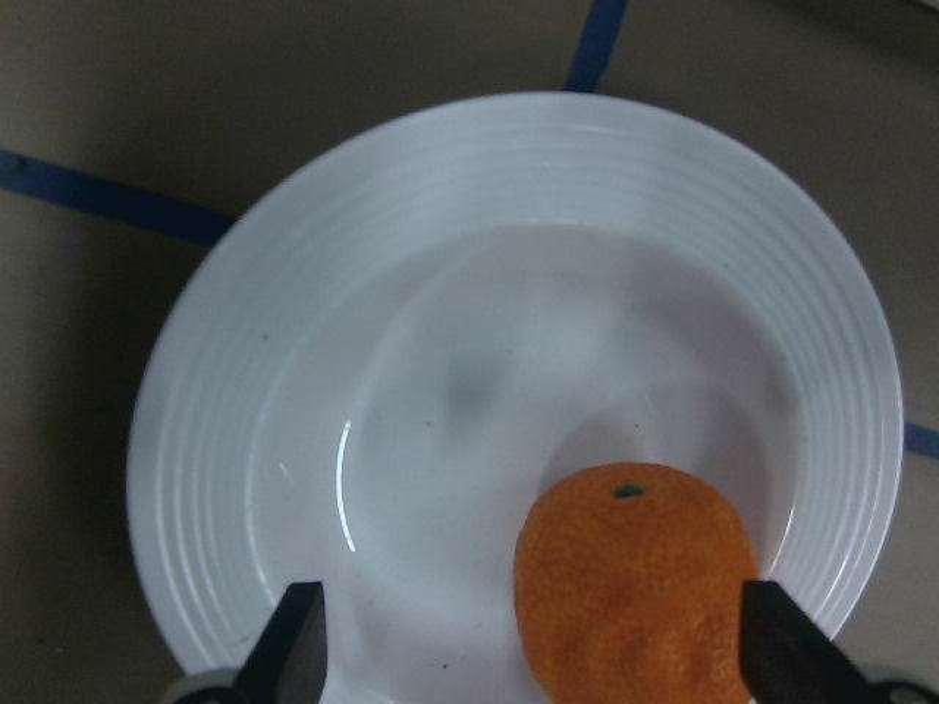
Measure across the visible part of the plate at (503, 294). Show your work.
Real size ~ 21.2 cm
Opposite edges: (138, 398), (900, 398)
Apparent size = 900 - 138 = 762 px
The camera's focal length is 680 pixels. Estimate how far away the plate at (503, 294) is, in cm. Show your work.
Distance = focal length * real size / apparent size = 680 * 21.2 / 762 = 18.9 cm
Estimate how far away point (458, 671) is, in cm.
22.5
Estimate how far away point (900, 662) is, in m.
0.276
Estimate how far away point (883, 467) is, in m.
0.209
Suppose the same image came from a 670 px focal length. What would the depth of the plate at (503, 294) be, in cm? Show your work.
Distance = focal length * real size / apparent size = 670 * 21.2 / 762 = 18.6 cm
